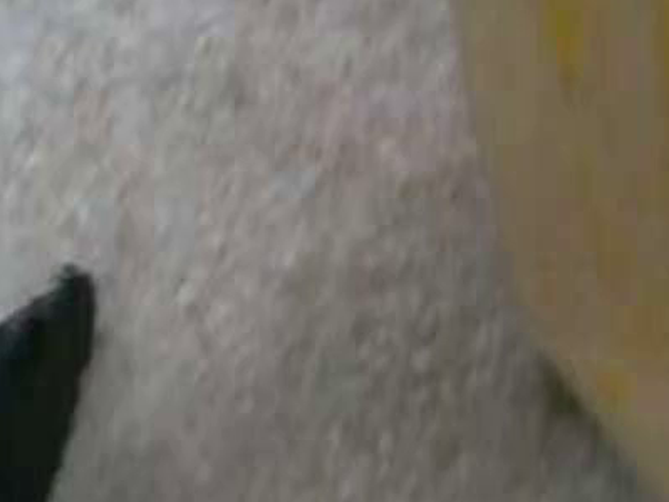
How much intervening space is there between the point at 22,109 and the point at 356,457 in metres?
0.06

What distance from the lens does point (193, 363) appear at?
11.3 cm

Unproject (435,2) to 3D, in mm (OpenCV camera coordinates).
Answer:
(16, -30, 137)

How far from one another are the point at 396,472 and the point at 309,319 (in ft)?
0.07

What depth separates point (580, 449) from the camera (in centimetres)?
11.6

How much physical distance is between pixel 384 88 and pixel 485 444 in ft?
0.15

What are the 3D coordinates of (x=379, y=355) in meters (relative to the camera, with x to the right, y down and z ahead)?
(0.006, 0.011, 0.117)

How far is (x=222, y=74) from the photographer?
12.8 centimetres

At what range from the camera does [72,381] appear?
10.8cm

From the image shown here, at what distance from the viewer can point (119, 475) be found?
0.11 meters

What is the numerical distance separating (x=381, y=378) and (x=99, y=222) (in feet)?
0.14

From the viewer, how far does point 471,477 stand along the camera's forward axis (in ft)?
0.37

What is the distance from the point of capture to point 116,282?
116mm

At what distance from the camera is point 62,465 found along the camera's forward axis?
0.352 ft

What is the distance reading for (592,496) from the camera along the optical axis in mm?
114

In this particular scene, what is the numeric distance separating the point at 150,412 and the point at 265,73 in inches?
1.72

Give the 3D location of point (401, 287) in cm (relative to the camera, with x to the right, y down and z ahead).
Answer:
(1.0, 0.4, 12.0)
